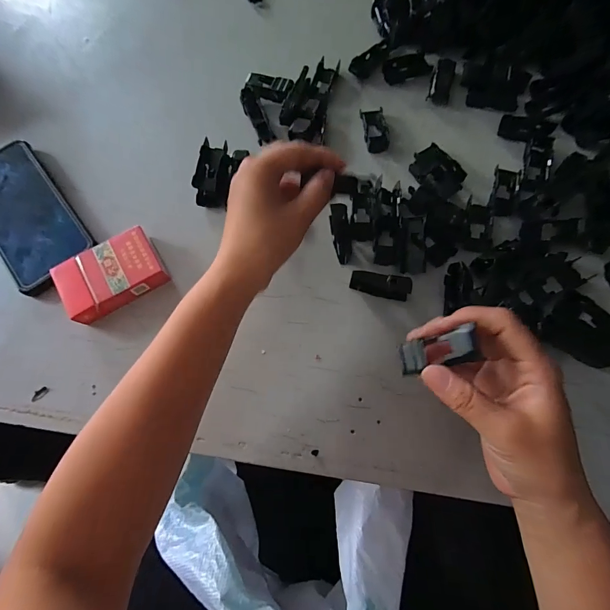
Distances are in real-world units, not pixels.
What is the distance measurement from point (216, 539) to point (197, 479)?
0.096 metres

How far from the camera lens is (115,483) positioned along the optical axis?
20.4cm

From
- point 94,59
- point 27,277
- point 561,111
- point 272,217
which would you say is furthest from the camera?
point 94,59

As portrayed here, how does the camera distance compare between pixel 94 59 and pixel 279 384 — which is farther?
pixel 94 59

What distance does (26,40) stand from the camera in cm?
45.1

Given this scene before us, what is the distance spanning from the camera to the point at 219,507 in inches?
19.26

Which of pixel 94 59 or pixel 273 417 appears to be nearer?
pixel 273 417

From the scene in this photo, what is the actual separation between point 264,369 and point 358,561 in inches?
7.32

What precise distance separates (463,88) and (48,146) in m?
0.459

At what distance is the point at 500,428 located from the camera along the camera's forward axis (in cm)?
20.9

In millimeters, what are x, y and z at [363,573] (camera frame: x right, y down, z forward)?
(50, 227, 311)

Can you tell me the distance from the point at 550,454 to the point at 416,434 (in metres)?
0.105

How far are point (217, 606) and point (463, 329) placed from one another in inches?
12.20

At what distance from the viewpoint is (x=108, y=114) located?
0.416m

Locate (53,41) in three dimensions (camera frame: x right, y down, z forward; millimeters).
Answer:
(-308, -324, 451)

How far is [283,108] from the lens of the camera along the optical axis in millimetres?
390

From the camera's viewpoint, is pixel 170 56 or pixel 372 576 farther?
pixel 170 56

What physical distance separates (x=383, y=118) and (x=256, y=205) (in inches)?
9.45

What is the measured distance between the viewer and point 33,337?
34.0cm

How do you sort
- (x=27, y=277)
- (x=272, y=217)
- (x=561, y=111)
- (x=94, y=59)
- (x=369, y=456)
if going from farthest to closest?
(x=94, y=59) > (x=561, y=111) > (x=27, y=277) > (x=369, y=456) > (x=272, y=217)

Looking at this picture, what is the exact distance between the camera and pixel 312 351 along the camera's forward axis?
1.058ft

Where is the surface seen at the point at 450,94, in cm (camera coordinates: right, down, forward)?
(16.1, -23.3, 40.7)

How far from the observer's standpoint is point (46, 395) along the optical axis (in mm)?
322
